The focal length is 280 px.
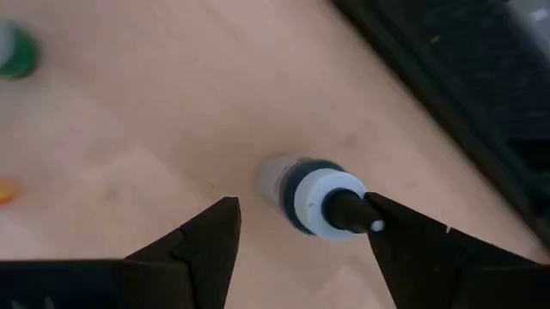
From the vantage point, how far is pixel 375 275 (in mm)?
203

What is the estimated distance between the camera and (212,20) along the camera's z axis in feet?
0.569

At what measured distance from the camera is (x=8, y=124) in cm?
17.0

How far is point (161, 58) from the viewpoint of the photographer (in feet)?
0.570

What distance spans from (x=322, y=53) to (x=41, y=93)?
179 mm

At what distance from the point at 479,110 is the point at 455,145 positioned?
1.08 inches

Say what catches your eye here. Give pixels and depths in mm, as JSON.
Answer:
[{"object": "black strip", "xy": [456, 86], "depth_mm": 180}, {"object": "blue-bodied food coloring bottle", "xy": [314, 195], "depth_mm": 102}]

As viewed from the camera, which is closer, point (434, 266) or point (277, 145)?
point (434, 266)

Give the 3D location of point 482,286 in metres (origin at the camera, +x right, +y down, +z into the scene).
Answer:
(0.040, 0.025, 0.053)

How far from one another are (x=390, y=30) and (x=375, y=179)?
0.099m

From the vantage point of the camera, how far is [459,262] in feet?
0.192

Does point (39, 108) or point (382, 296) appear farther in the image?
point (382, 296)

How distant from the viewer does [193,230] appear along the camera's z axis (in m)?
0.071

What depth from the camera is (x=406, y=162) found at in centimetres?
19.5

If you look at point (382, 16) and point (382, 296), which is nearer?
point (382, 16)

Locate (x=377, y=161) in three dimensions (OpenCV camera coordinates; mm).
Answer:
(70, 4, 193)

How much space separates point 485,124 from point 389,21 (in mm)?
94

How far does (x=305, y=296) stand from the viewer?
20.0 cm
